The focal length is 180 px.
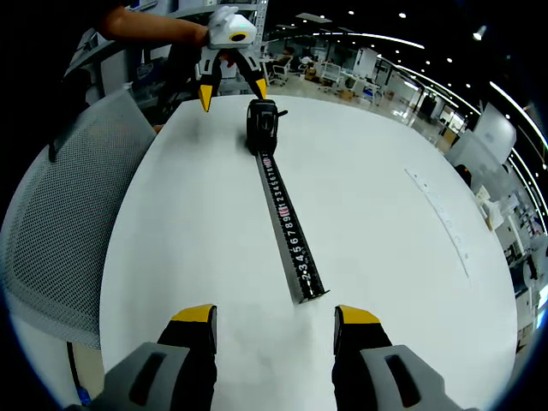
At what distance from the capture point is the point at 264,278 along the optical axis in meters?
0.170

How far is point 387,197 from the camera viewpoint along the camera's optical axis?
276 millimetres

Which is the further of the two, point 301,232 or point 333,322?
point 301,232

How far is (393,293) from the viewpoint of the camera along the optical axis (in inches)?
6.79

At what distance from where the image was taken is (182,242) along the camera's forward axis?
0.588ft

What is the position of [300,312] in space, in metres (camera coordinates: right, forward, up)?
(0.022, 0.154, -0.089)

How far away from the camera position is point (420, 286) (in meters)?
0.180

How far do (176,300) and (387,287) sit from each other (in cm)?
23.1

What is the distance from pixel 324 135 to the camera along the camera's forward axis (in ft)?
1.223

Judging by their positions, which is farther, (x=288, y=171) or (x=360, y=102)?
(x=360, y=102)

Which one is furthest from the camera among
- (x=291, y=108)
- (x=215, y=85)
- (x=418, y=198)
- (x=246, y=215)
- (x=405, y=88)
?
(x=405, y=88)

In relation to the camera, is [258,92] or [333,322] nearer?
[333,322]

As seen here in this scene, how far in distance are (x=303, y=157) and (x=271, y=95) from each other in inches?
16.14

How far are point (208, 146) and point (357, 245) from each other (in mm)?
290

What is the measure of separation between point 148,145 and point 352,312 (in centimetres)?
44.8

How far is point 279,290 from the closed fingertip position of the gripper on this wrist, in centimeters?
4.0

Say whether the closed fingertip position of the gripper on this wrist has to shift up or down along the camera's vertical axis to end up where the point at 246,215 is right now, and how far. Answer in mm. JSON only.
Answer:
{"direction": "up", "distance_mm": 66}

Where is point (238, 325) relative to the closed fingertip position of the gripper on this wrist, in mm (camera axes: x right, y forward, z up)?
(-38, 14, -34)

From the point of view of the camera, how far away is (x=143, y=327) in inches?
4.56

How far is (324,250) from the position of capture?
198mm

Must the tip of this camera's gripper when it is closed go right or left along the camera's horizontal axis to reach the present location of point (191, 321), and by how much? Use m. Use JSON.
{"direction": "left", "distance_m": 0.049}

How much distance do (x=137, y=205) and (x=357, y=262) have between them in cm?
29.8

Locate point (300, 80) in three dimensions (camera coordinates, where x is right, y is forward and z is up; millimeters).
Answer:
(663, 3902, 3835)

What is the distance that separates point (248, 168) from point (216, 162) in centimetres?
5.6

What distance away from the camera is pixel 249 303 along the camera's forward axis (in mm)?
154

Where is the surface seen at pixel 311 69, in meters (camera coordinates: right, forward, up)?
(0.935, 3.643, 4.069)

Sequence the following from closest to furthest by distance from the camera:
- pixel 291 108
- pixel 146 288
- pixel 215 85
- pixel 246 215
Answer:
1. pixel 146 288
2. pixel 246 215
3. pixel 215 85
4. pixel 291 108
